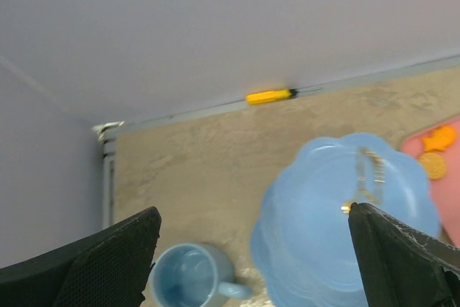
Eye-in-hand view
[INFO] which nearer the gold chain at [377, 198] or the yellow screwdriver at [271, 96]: gold chain
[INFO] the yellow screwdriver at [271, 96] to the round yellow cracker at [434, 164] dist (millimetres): 313
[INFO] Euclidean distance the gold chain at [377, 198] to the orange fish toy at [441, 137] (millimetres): 288
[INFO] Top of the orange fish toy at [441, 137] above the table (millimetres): 19
